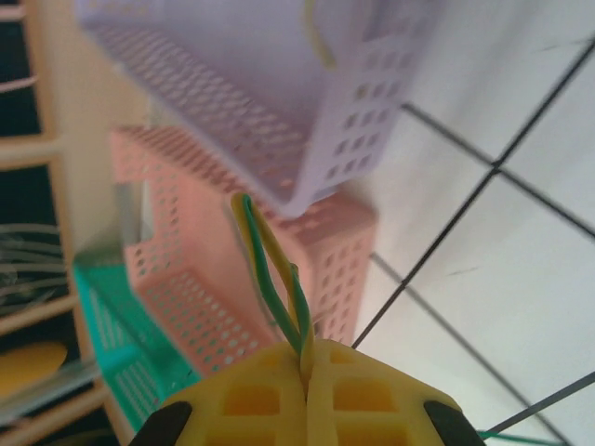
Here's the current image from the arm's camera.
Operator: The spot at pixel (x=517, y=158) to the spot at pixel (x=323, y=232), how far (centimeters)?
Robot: About 10.6 cm.
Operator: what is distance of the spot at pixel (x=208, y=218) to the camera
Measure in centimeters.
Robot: About 42.8 cm.
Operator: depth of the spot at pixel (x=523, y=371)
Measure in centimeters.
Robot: About 20.7 cm.
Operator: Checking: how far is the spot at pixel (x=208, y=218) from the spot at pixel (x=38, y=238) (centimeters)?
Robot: About 32.5 cm.
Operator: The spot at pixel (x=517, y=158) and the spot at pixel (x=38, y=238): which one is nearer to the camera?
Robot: The spot at pixel (x=517, y=158).
